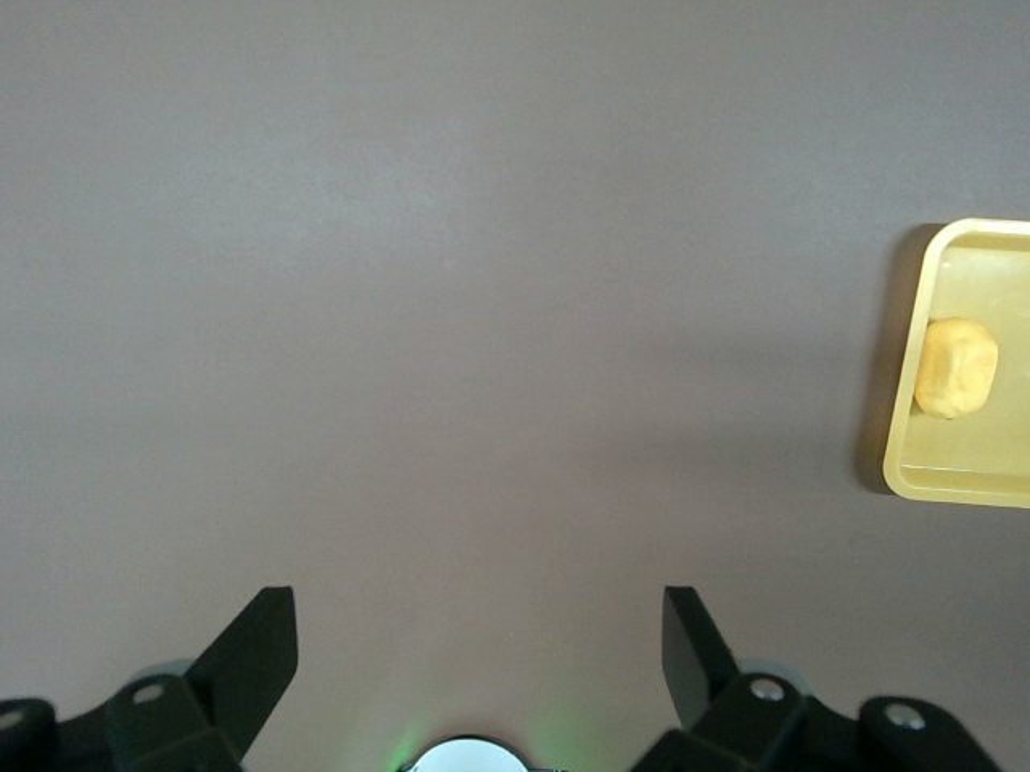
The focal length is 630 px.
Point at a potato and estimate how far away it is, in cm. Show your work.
Location: (958, 369)
Endpoints: (946, 419), (967, 318)
Size in pixels = √((967 - 946)² + (419 - 318)²) = 103 px
Physical size ≈ 9.0 cm
Distance from the camera = focal length · physical size / size in pixels = 630 · 9.0 / 103 = 55.0 cm
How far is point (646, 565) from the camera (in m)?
0.629
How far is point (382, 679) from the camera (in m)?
0.676
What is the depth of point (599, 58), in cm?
54.1
